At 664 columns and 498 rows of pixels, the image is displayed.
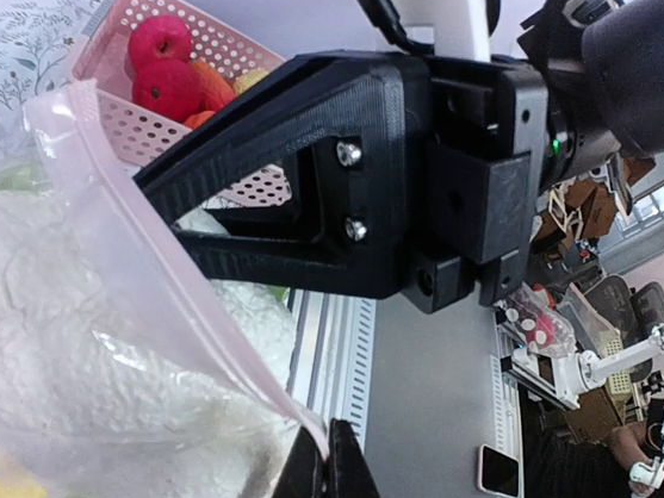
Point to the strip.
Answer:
(185, 261)

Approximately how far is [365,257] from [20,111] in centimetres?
38.4

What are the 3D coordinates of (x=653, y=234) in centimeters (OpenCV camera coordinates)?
(377.2, -12.3, 374.3)

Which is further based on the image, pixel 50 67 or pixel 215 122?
pixel 50 67

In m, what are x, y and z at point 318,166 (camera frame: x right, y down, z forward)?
(-0.004, -0.022, 0.108)

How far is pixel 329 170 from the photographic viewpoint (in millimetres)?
107

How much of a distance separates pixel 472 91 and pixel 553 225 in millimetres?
3981

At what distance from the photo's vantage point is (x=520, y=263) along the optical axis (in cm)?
10.5

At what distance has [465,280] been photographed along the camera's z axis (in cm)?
11.0

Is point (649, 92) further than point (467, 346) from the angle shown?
No

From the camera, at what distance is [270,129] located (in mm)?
89

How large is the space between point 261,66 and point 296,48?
0.617 ft

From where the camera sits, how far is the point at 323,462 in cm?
7.7

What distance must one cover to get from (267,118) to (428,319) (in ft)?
1.898

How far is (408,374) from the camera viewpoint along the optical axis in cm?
53.2

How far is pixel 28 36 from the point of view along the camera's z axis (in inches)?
12.69

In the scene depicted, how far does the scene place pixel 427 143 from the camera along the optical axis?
3.97 inches

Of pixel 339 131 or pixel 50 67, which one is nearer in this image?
pixel 339 131
